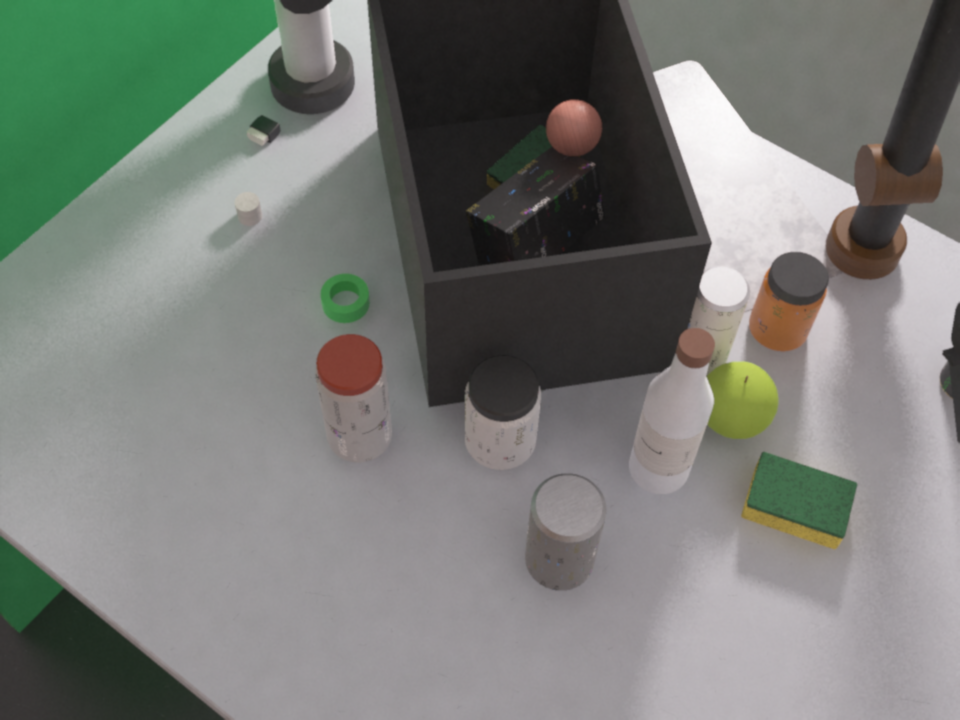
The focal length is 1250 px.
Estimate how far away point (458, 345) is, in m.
1.181
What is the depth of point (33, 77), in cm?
137.2
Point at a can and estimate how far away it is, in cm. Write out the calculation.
Pixel: (564, 531)
Opposite edges: (528, 524), (599, 539)
Apparent size = √((599 - 528)² + (539 - 524)²) = 73 px
True size ≈ 6.2 cm
Distance from the camera = focal length × true size / apparent size = 1250 × 6.2 / 73 = 106.2 cm
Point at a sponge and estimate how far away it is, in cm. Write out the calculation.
Pixel: (799, 500)
Opposite edges: (750, 484), (849, 517)
Apparent size = √((849 - 750)² + (517 - 484)²) = 104 px
True size ≈ 9.6 cm
Distance from the camera = focal length × true size / apparent size = 1250 × 9.6 / 104 = 115.4 cm
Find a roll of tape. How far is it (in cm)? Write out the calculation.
Pixel: (348, 310)
Opposite edges: (321, 301), (368, 295)
Apparent size = √((368 - 321)² + (301 - 295)²) = 47 px
True size ≈ 5.0 cm
Distance from the camera = focal length × true size / apparent size = 1250 × 5.0 / 47 = 133.0 cm
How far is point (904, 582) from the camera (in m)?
1.182
